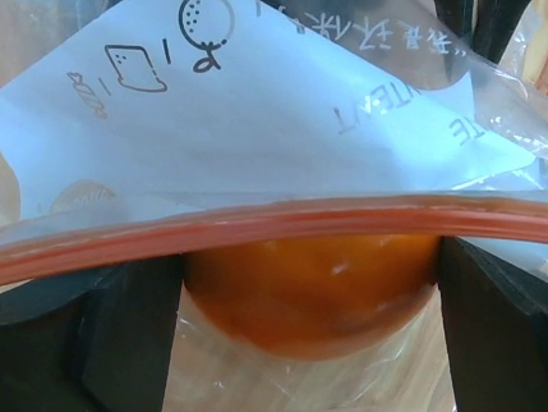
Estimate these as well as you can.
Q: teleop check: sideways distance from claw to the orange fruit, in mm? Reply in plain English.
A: Centering the tool tip on the orange fruit calls for a sideways translation of 3 mm right.
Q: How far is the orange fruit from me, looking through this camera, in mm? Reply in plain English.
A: From the lens, the orange fruit is about 113 mm away.
